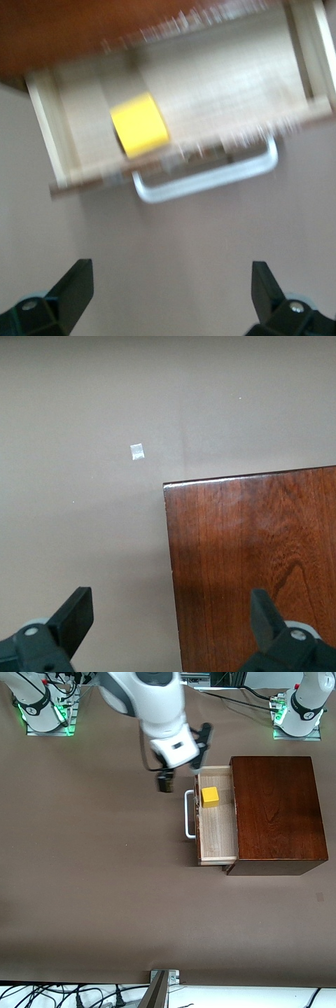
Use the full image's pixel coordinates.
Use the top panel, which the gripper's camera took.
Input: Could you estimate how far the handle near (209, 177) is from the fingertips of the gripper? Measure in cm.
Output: It's 22.9 centimetres.
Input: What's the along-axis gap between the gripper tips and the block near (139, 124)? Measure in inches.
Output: I'd say 5.5 inches.
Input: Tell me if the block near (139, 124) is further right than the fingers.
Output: No.
